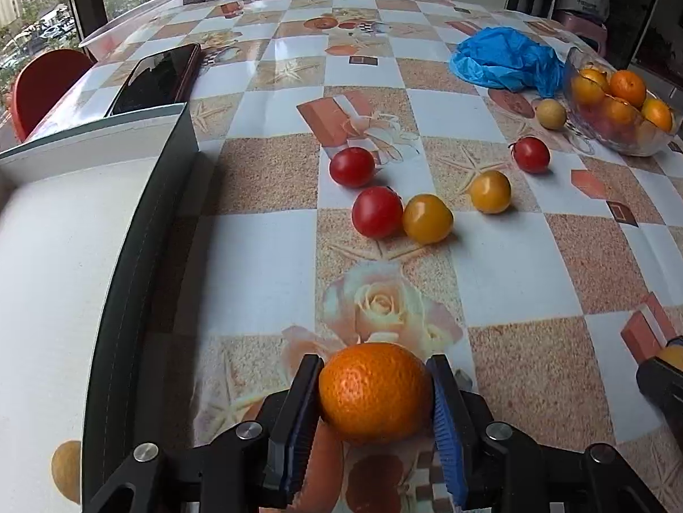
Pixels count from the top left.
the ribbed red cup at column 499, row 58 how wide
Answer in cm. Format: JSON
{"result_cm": null}
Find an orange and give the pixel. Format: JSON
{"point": [375, 392]}
